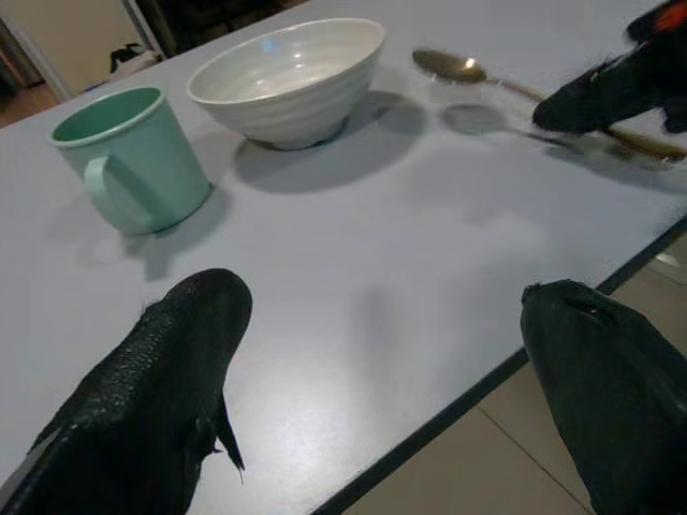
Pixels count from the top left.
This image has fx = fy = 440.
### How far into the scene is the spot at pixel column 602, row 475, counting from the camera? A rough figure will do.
71 mm, roughly.

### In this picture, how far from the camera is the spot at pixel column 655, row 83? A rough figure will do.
The camera is 206 mm from the spot at pixel column 655, row 83.

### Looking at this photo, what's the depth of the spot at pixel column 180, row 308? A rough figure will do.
76 mm from the camera.

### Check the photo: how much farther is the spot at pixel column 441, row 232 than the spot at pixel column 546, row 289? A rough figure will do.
Roughly 157 mm.

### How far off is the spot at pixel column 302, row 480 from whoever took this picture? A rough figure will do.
Estimated at 170 mm.

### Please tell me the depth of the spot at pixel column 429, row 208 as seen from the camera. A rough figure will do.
Roughly 266 mm from the viewpoint.

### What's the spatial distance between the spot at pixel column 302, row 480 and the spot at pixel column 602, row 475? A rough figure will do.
approx 126 mm

